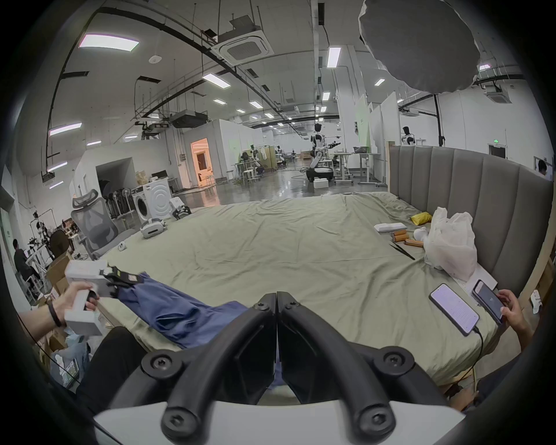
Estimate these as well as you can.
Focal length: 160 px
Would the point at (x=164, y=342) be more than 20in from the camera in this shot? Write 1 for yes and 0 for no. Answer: 0
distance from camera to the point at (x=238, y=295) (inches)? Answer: 16.1in
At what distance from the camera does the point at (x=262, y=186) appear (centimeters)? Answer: 475.0cm
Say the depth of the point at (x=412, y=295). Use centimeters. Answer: 29.3cm
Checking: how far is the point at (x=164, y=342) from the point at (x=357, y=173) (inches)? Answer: 221.3in
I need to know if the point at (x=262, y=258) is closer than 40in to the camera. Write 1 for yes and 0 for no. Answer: 1
